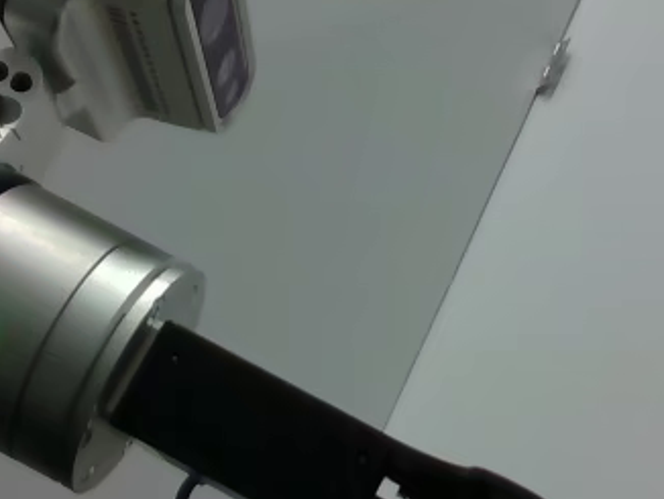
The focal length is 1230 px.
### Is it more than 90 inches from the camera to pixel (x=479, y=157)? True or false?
false

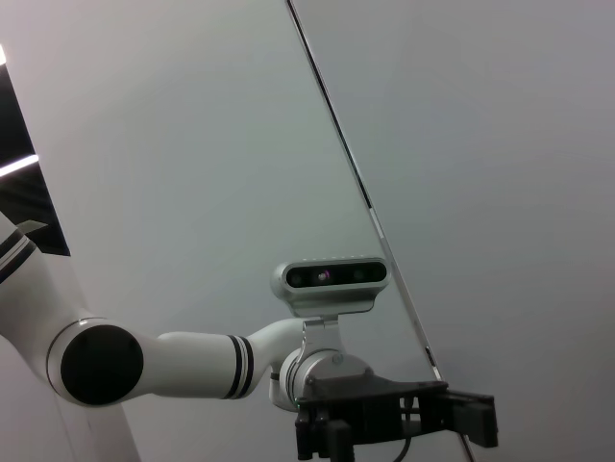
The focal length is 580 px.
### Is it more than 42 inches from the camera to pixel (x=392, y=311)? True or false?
false

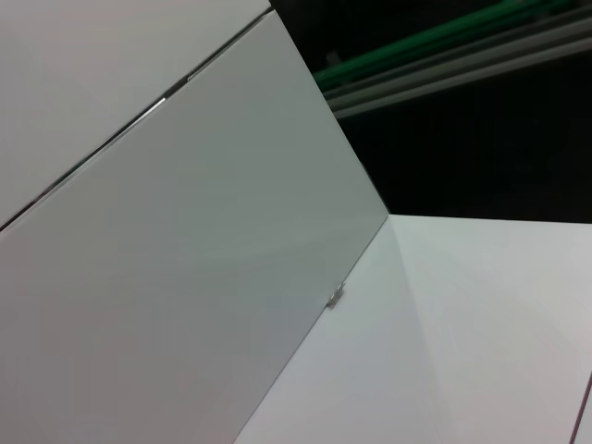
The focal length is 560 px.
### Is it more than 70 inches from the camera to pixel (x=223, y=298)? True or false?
false

